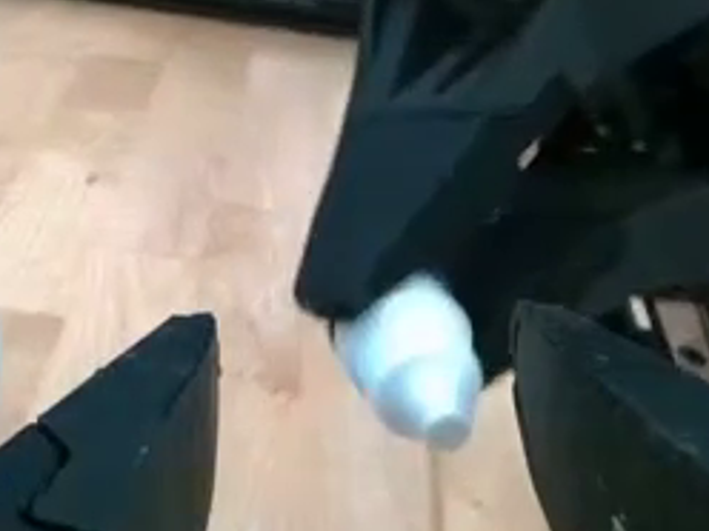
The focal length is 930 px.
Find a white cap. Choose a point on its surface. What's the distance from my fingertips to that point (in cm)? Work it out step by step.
Where the fingertips would meet: pixel (359, 332), depth ≈ 11.0 cm
White cap: pixel (404, 355), depth ≈ 12.4 cm
Ahead = object depth − fingertip depth = 12.4 − 11.0 = 1.4 cm
Right of the fingertips ≈ 0.7 cm
Down from the fingertips ≈ 0.6 cm
Straight-line distance = √(ahead² + right² + down²) = √(1.4² + 0.7² + 0.6²) = 1.7 cm
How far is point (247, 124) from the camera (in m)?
0.504
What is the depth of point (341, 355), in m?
0.137
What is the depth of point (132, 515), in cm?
6.7
